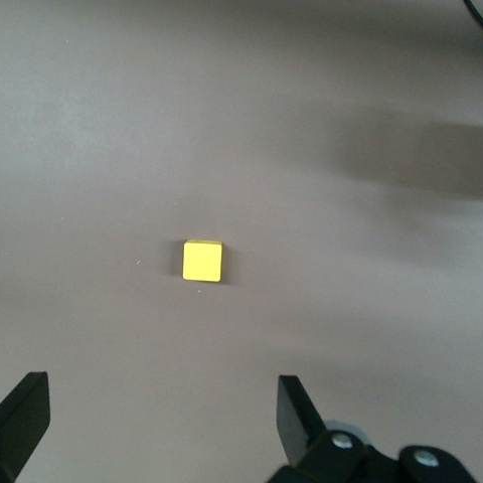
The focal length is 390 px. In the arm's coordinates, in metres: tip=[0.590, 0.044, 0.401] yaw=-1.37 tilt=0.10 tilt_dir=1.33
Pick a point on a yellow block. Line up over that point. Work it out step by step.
Yellow block: pixel (202, 254)
Going straight down, the gripper lands at: (206, 268)
Error right in the picture ≈ -0.005 m
Error up in the picture ≈ 0.018 m
Picture right, in the arm's axes = (cos(yaw), sin(yaw)) = (cos(-1.37), sin(-1.37)) = (0.199, -0.980)
Picture up, in the arm's axes = (-sin(yaw), cos(yaw)) = (0.980, 0.199)
Move = error right * picture right + error up * picture up = -0.005 * (0.199, -0.980) + 0.018 * (0.980, 0.199) = (0.017, 0.008) m
New position = tip + move = (0.590, 0.044) + (0.017, 0.008) = (0.607, 0.052) m
Distance to move = sqrt(0.017^2 + 0.008^2) = 0.019 m
Lined up before moving (within 0.02 m)? 0.019 < 0.02, so yes
